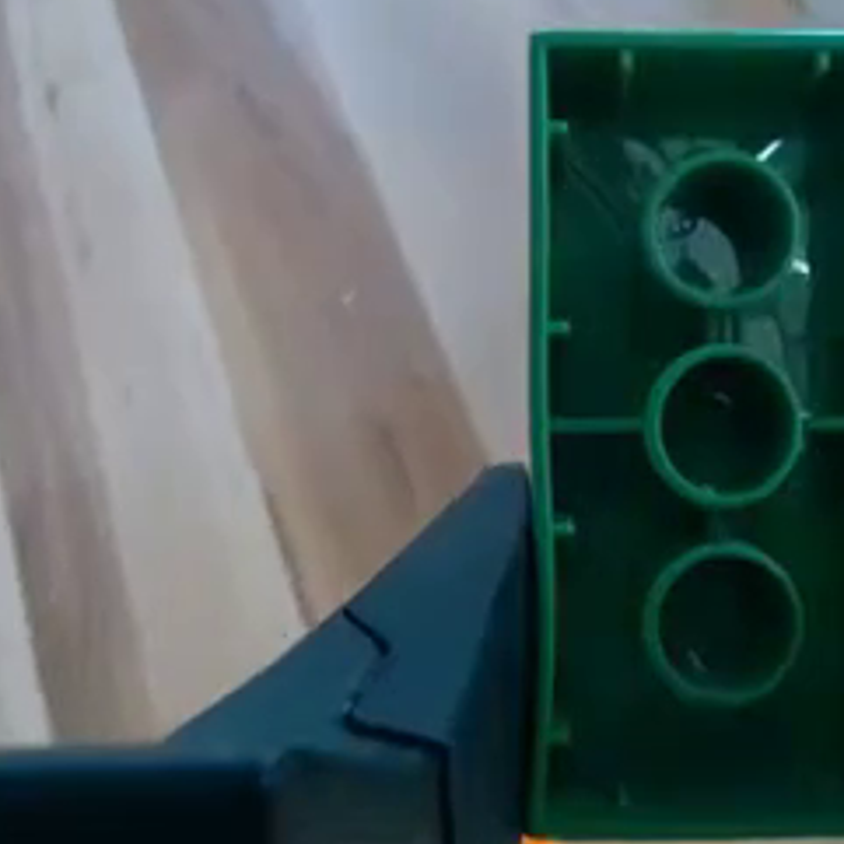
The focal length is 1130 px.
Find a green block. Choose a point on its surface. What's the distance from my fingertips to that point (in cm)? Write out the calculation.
Where the fingertips would meet: at (695, 511), depth ≈ 10.9 cm
Green block: at (726, 141), depth ≈ 9.7 cm
Forward = object depth - fingertip depth = 9.7 - 10.9 = -1.2 cm
Right of the fingertips ≈ 0.2 cm
Down from the fingertips ≈ -3.4 cm
Total distance = √(forward² + right² + down²) = √((-1.2)² + 0.2² + (-3.4)²) = 3.6 cm
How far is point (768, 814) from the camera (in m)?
0.09
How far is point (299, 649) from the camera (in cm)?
7.0
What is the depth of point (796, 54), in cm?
9.2
